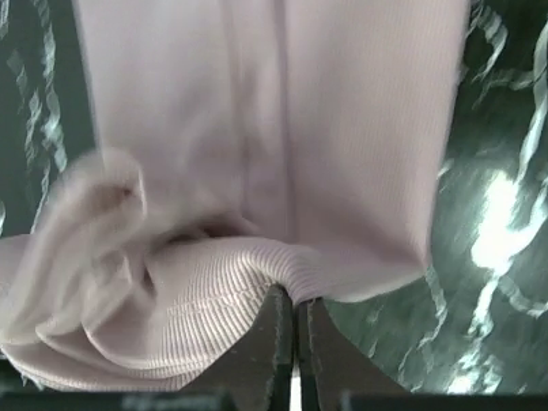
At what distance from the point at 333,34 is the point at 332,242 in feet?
0.278

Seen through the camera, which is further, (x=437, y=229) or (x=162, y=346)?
(x=437, y=229)

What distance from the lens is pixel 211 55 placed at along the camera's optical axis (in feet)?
0.719

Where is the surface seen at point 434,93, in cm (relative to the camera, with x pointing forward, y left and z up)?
(19.5, -5.9, 4.1)

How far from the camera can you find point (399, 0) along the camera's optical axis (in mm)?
187

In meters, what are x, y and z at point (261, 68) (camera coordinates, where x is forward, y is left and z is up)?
(0.214, 0.005, 0.054)

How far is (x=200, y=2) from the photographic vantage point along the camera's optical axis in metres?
0.213

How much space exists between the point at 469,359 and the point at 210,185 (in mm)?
141

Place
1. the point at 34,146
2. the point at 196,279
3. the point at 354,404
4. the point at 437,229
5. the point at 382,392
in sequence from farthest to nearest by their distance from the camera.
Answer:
the point at 34,146 → the point at 437,229 → the point at 196,279 → the point at 382,392 → the point at 354,404

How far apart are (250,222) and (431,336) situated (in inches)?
3.83

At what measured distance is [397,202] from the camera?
215 mm

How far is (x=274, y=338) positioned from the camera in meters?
0.102

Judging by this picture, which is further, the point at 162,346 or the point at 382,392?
the point at 162,346

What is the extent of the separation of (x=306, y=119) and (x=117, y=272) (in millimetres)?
96

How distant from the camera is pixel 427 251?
221mm

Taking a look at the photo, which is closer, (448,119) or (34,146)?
(448,119)

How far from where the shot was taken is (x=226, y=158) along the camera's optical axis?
0.761 feet

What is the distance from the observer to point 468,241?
0.699 feet

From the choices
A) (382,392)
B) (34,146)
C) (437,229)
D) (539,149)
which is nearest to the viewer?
(382,392)

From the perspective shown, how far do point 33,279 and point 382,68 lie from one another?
0.139 meters

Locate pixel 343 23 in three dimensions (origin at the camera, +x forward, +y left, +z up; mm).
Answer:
(197, -26, 66)

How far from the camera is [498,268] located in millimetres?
213
